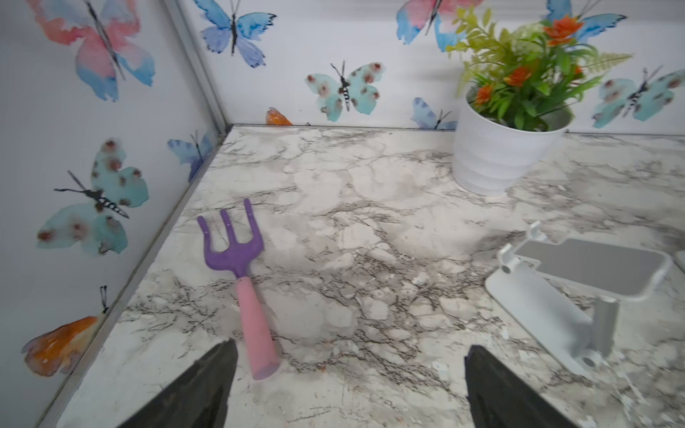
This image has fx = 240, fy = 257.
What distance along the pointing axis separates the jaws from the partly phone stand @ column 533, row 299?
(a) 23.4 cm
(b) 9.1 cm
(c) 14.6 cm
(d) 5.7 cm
c

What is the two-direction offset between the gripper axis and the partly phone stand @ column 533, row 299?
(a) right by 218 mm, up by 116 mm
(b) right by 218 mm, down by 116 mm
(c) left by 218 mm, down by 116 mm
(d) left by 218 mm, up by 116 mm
b

